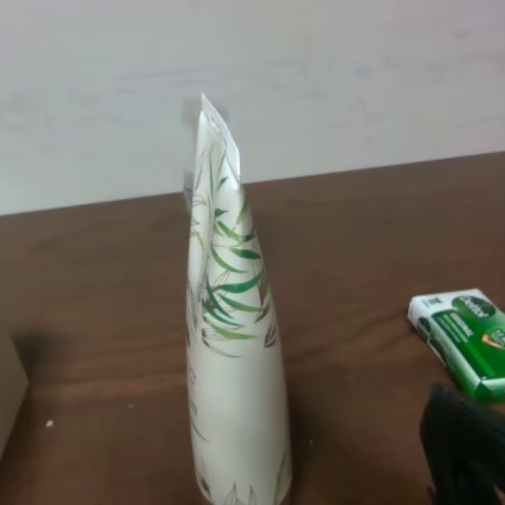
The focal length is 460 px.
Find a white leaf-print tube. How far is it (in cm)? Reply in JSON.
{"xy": [229, 309], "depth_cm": 16.6}
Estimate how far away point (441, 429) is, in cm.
8.9
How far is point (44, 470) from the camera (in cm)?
27.5
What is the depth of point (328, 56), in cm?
53.2
